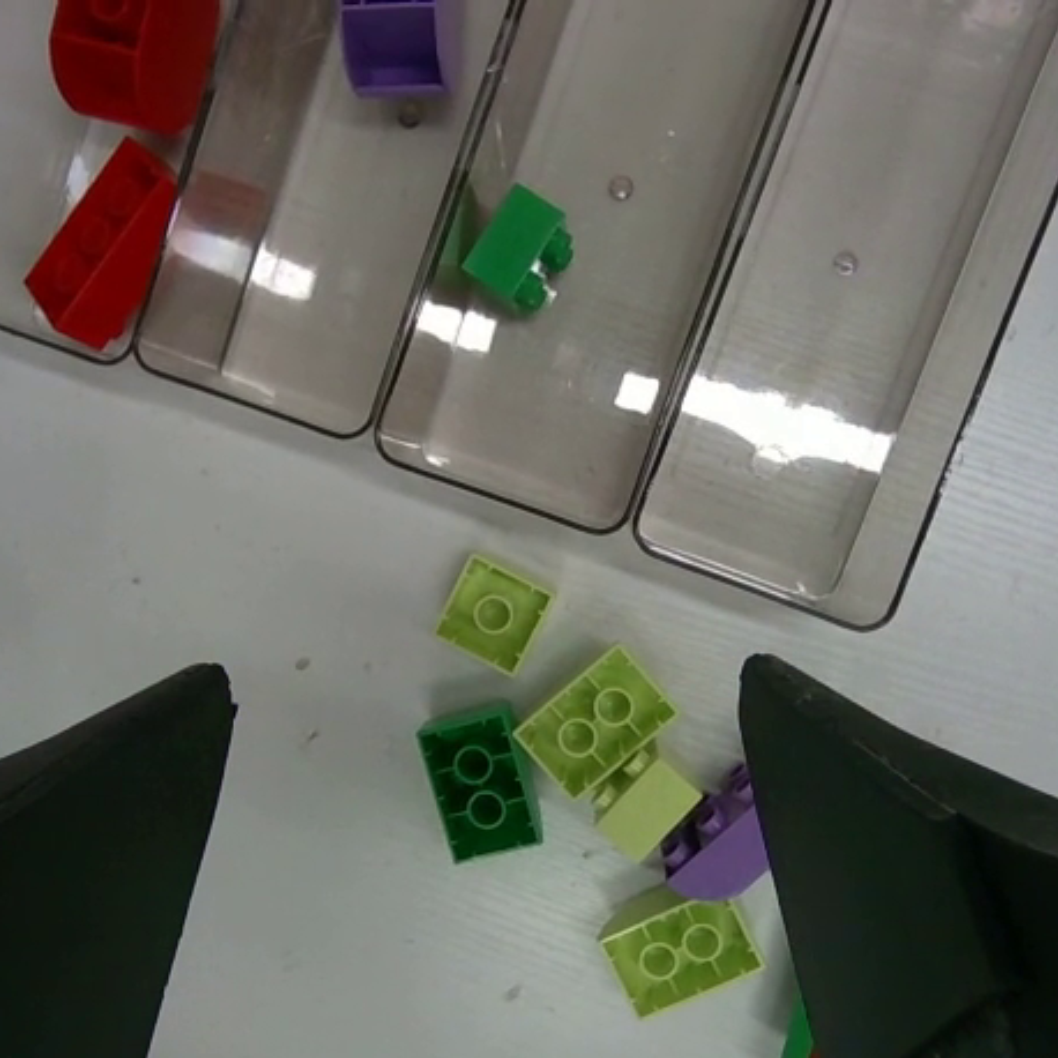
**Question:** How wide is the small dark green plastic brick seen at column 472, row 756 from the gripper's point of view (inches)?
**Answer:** I'd estimate 1.3 inches.

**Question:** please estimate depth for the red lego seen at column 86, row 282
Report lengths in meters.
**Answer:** Its depth is about 0.299 meters.

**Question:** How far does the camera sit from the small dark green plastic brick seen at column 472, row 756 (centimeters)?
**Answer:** Around 31.5 centimeters.

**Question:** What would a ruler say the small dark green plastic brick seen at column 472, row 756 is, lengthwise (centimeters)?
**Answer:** Best guess, 4.9 centimeters.

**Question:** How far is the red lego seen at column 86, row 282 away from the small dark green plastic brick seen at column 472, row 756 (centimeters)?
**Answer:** That's roughly 20.4 centimeters.

